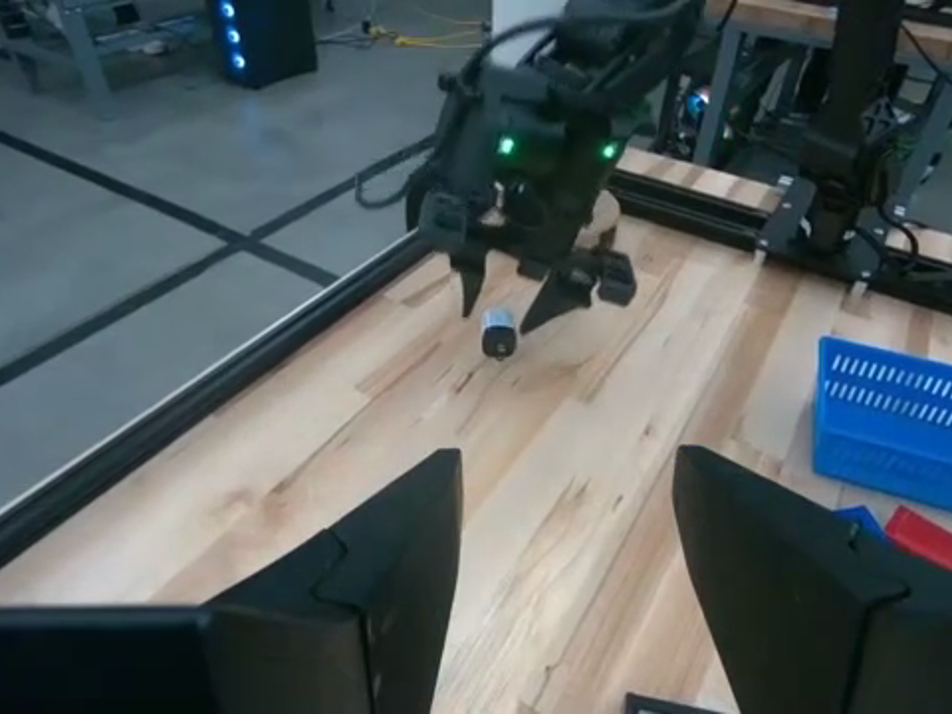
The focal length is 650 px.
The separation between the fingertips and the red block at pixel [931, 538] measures 43.4 cm.
